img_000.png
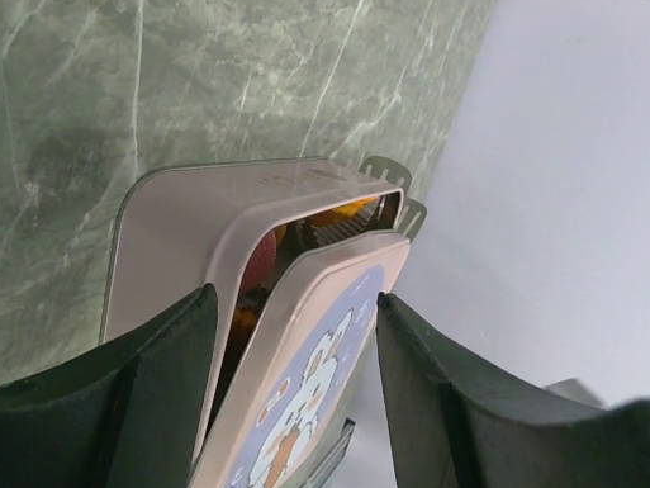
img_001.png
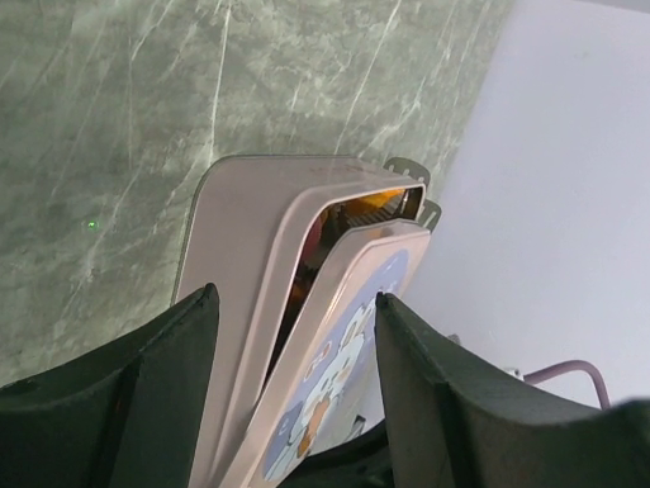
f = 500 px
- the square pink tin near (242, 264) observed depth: 212 mm.
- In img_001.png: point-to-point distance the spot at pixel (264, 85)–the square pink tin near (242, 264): 87 mm.
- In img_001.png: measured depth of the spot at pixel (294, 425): 271 mm.
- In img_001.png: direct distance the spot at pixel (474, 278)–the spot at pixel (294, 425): 543 mm.
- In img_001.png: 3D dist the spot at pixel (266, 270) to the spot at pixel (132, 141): 72 mm.
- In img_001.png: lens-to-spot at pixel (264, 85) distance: 234 mm.
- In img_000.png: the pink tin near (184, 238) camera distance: 172 mm.
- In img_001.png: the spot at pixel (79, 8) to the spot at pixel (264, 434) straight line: 186 mm.
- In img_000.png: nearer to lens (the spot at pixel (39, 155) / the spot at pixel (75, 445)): The spot at pixel (75, 445).
